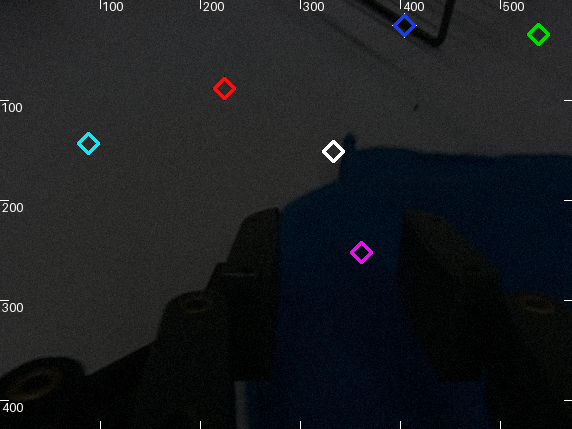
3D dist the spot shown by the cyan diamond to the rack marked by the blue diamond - 18 cm
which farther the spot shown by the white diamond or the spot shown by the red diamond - The spot shown by the red diamond
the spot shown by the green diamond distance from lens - 20 cm
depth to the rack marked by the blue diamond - 21 cm
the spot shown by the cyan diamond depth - 19 cm
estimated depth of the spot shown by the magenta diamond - 13 cm
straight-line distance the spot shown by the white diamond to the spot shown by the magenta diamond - 6 cm
